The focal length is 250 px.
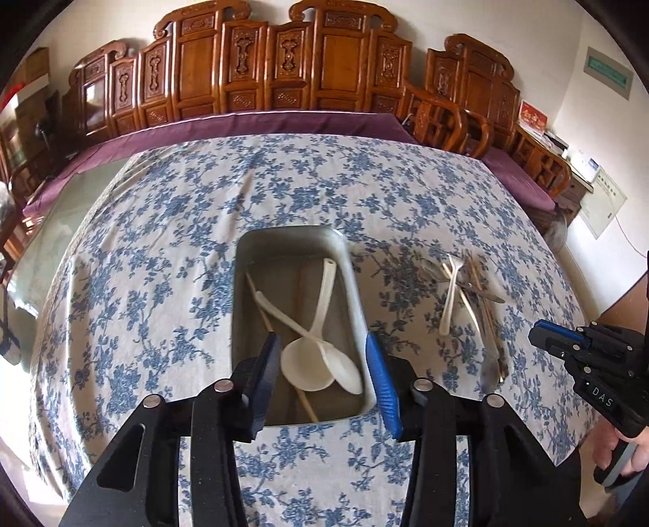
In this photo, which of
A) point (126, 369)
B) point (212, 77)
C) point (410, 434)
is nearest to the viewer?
point (410, 434)

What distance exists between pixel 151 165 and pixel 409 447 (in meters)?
0.709

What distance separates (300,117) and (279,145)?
21.35 inches

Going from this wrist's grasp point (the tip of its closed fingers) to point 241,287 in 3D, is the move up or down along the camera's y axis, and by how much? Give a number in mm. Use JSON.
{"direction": "up", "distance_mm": 23}

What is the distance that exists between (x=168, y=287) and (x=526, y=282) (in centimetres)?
57.9

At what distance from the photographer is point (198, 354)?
23.8cm

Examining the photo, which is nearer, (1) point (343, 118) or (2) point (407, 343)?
(2) point (407, 343)

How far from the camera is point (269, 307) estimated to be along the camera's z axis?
0.265 m

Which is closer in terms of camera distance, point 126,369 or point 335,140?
point 126,369

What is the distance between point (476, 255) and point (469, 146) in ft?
2.209

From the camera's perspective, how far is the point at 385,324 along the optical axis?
0.283 metres

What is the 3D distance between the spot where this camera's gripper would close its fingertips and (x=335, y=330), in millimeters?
145

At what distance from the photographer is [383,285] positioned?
315 millimetres

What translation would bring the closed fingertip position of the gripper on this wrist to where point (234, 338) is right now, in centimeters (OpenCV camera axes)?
(-8.1, 2.2, 8.0)

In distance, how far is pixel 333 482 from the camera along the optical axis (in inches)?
6.96

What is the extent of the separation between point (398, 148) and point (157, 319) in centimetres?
63.6

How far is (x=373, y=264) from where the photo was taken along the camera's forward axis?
1.092 ft

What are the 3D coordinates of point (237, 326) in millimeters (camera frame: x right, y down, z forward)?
(-84, 49, 228)

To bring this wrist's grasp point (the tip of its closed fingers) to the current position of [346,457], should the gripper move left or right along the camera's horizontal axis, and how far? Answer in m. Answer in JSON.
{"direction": "right", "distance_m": 0.022}

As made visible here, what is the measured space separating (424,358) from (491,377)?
4.09 inches

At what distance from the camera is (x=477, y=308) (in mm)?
303

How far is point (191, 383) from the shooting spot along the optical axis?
218 millimetres

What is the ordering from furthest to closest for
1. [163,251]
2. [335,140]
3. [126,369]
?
[335,140]
[163,251]
[126,369]

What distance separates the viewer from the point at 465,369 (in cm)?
25.4

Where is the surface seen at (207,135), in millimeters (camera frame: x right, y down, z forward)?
(-455, -549, 781)

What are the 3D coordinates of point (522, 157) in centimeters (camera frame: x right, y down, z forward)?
(120.3, -71.6, 102.3)

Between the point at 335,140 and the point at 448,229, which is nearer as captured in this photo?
the point at 448,229
